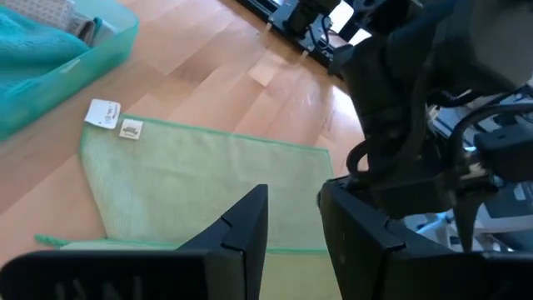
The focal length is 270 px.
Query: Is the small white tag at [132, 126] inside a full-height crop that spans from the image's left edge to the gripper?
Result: Yes.
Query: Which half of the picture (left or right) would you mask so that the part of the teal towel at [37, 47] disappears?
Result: Left.
